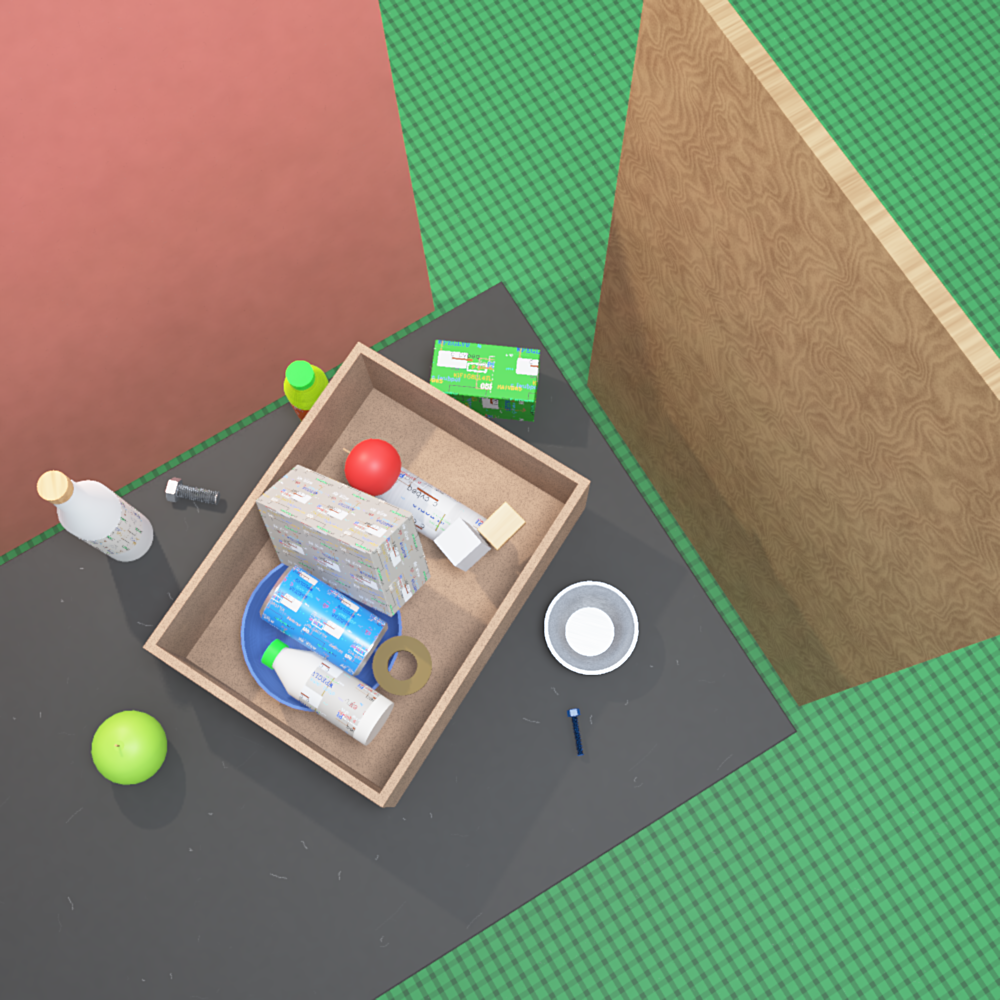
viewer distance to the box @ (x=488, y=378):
1.37 m.
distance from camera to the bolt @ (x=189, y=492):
1.40 m.
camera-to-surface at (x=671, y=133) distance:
1.21 m.
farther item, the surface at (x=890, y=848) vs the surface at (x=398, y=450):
The surface at (x=890, y=848).
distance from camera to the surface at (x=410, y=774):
1.28 m.
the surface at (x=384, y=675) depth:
1.28 m.
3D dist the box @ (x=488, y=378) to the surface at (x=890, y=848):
1.09 m.
